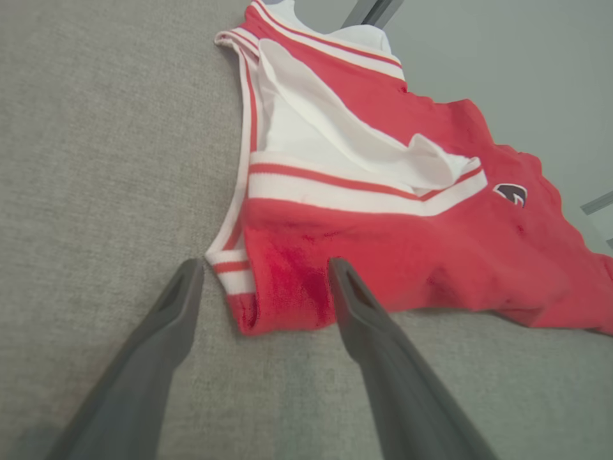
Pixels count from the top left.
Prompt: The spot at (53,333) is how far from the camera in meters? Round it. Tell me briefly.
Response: It's 0.07 m away.

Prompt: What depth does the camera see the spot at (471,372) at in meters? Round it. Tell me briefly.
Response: About 0.17 m.

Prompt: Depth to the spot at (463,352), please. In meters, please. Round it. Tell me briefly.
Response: Approximately 0.17 m.

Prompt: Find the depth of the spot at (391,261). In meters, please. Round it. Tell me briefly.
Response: Around 0.13 m.

